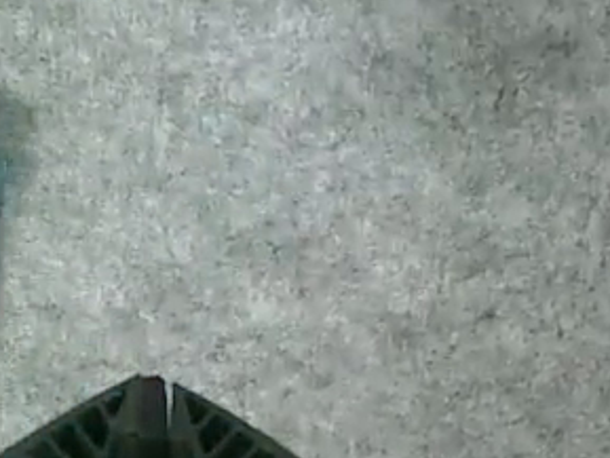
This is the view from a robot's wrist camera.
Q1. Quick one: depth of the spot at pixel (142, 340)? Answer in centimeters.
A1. About 21 cm.

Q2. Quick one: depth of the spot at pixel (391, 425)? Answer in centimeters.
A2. About 22 cm.

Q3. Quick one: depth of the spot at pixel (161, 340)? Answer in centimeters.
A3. About 21 cm.

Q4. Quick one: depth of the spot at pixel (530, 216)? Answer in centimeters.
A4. About 21 cm.

